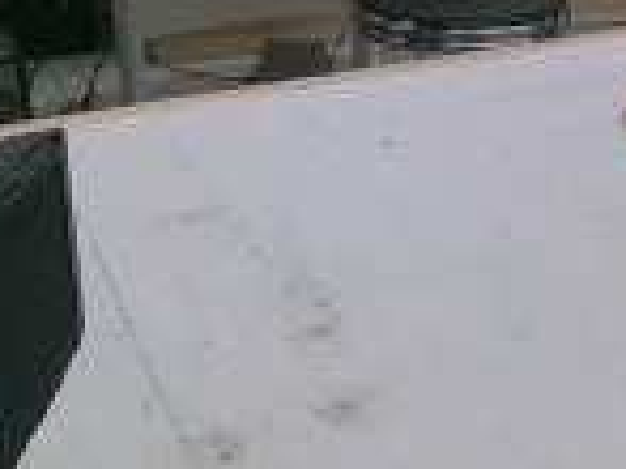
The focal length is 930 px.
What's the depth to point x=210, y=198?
It's about 15.2 inches away.
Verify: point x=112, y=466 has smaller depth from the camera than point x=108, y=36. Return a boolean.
true
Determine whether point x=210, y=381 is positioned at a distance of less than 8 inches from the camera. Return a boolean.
false
